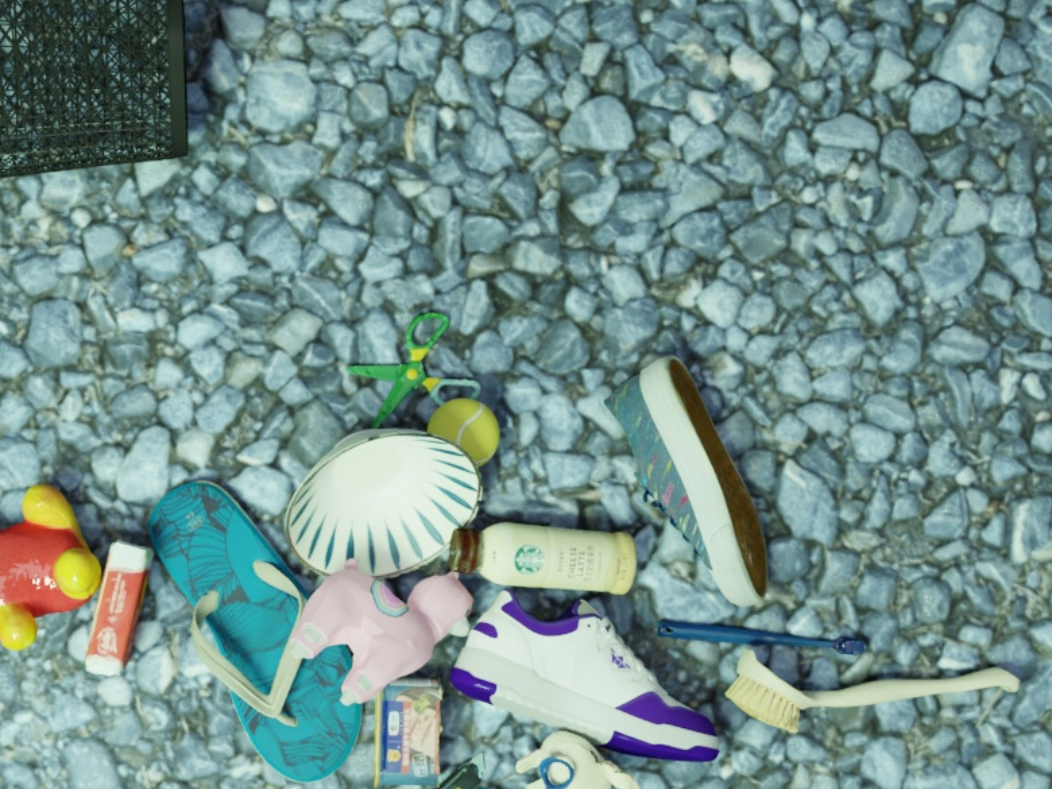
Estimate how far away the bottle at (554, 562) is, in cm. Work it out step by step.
Opposite edges: (449, 550), (637, 567)
Real size across the view ~ 16.8 cm
Size in pixels = sqrt((637 - 449)**2 + (567 - 550)**2) = 189 px
Focal length ~ 1240 px
Depth = focal length * real size / size in pixels = 1240 * 16.8 / 189 = 110.2 cm
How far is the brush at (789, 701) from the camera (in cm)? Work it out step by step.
Opposite edges: (736, 668), (1019, 688)
Real size across the view ~ 25.5 cm
Size in pixels = sqrt((1019 - 736)**2 + (688 - 668)**2) = 284 px
Depth = focal length * real size / size in pixels = 1240 * 25.5 / 284 = 111.3 cm
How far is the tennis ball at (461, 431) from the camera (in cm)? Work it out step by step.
Opposite edges: (436, 409), (496, 451)
Real size across the view ~ 6.6 cm
Size in pixels = sqrt((496 - 436)**2 + (451 - 409)**2) = 73 px
Depth = focal length * real size / size in pixels = 1240 * 6.6 / 73 = 112.1 cm
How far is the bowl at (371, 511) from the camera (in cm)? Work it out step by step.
Opposite edges: (288, 502), (480, 502)
Real size across the view ~ 17.0 cm
Size in pixels = 480 - 288 = 192 px
Depth = focal length * real size / size in pixels = 1240 * 17.0 / 192 = 109.8 cm
